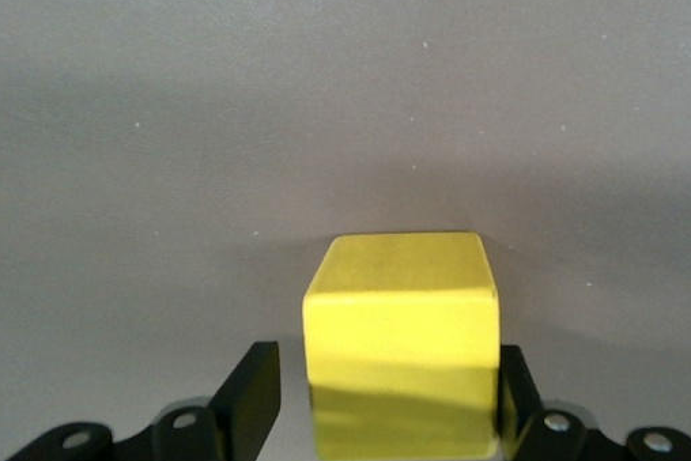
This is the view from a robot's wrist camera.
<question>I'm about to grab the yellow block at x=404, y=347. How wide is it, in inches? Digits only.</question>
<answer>1.9</answer>
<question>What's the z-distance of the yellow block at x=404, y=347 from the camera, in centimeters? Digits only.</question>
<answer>13.2</answer>
